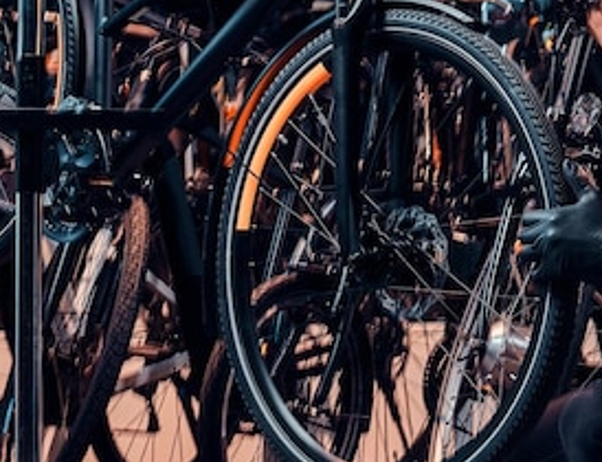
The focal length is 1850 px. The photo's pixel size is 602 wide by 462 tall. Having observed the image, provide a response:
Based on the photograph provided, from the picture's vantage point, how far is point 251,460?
4.24m

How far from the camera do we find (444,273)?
280cm

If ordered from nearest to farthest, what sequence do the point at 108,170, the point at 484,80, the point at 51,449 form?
the point at 484,80, the point at 108,170, the point at 51,449

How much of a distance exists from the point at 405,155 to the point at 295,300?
371 mm

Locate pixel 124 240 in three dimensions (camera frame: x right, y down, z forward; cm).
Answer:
(-38, 2, 398)

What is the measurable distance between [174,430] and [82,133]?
200 cm

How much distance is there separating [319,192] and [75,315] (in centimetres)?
123

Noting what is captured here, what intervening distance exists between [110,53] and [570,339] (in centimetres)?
120

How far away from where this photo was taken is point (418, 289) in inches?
111

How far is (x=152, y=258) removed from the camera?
446 centimetres

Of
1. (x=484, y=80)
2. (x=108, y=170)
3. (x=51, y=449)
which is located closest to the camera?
(x=484, y=80)

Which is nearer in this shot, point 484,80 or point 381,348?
point 484,80

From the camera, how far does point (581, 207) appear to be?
8.25 ft

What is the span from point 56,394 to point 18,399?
130 centimetres

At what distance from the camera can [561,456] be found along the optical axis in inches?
116

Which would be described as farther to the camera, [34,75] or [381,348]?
[381,348]

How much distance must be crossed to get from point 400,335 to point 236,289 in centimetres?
62

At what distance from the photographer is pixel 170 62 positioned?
4.33m

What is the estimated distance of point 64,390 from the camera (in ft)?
14.0

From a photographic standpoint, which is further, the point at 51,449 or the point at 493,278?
the point at 51,449

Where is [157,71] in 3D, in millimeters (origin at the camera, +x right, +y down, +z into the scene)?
(-336, -373, 4354)

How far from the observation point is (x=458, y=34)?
270 cm

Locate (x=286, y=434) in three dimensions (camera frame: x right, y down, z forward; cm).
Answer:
(-2, 32, 294)
